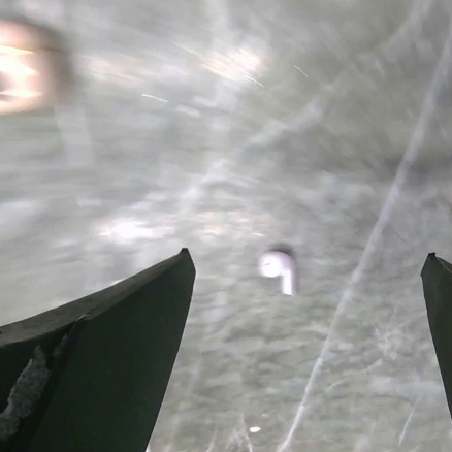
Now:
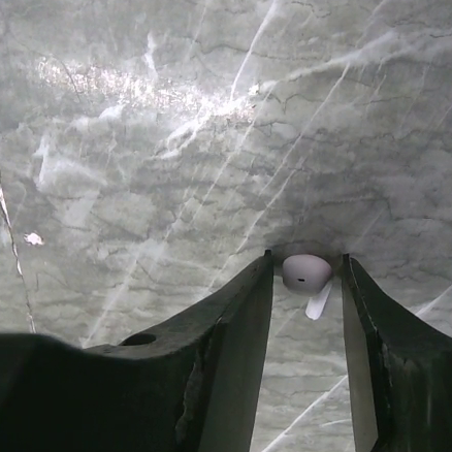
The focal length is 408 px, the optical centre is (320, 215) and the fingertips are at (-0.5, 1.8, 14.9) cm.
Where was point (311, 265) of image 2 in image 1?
[276, 256]
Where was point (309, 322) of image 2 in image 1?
[289, 301]
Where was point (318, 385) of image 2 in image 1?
[312, 353]
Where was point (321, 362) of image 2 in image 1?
[307, 332]
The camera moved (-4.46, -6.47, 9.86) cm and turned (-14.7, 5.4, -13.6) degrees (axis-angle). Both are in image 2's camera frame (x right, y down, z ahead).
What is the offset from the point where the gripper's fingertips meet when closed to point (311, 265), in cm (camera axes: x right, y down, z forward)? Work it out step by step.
In image 1: (276, 256)
Lens distortion: small
Without the rotation = (276, 256) rotated by (14.7, -5.4, 13.6) degrees = (240, 135)
Disparity in y = 135 - 265 = -130 px
Pixels from centre = 135 - 215 = -80 px
Depth = (focal length * move down - pixels from centre * move ahead) / disparity = (408 * (-6.47) - (-80) * 9.86) / (-130) = (-2639.76 - (-788.8)) / (-130) = -1850.96 / (-130) = 14.2 cm
Right of the camera = (x - centre x) * depth / focal length = (311 - 320) * 14.2 / 408 = -0.3 cm
Down from the camera = (y - centre y) * depth / focal length = (265 - 215) * 14.2 / 408 = 1.7 cm
Offset = (right, down, depth) - fingertips = (-0.3, 1.7, 14.2) - (-0.5, 1.8, 14.9) = (0.2, -0.1, -0.7) cm
Between the fingers? yes
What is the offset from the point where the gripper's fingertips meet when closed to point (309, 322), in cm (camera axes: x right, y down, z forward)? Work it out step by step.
In image 1: (289, 301)
Lens distortion: small
Without the rotation = (289, 301) rotated by (14.7, -5.4, 13.6) degrees = (244, 182)
Disparity in y = 182 - 322 = -140 px
Pixels from centre = 182 - 215 = -33 px
Depth = (focal length * move down - pixels from centre * move ahead) / disparity = (408 * (-6.47) - (-33) * 9.86) / (-140) = (-2639.76 - (-325.38)) / (-140) = -2314.38 / (-140) = 16.5 cm
Right of the camera = (x - centre x) * depth / focal length = (309 - 320) * 16.5 / 408 = -0.4 cm
Down from the camera = (y - centre y) * depth / focal length = (322 - 215) * 16.5 / 408 = 4.3 cm
Offset = (right, down, depth) - fingertips = (-0.4, 4.3, 16.5) - (-0.5, 1.8, 14.9) = (0.1, 2.5, 1.6) cm
Between the fingers? no
